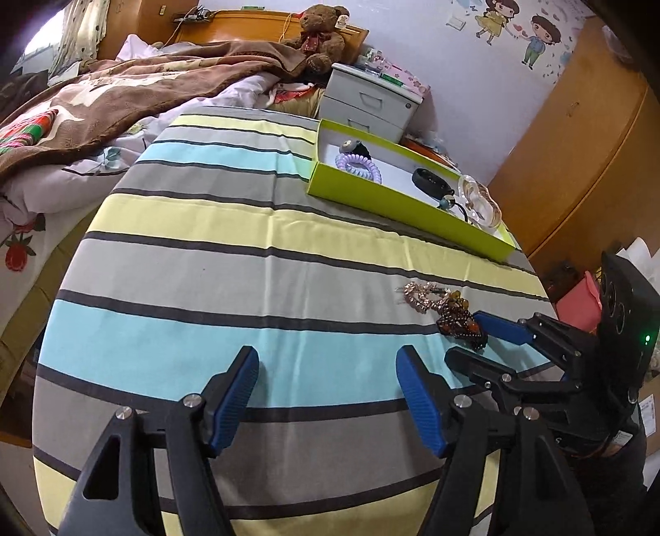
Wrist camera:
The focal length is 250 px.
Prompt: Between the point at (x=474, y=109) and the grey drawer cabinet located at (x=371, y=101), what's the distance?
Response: Roughly 71.9 centimetres.

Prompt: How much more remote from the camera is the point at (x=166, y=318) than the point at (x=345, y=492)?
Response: It's 2.4 centimetres farther away.

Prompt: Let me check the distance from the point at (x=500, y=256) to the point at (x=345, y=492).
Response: ~32.4 centimetres

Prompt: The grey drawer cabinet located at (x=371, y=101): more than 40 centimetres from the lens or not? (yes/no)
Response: yes

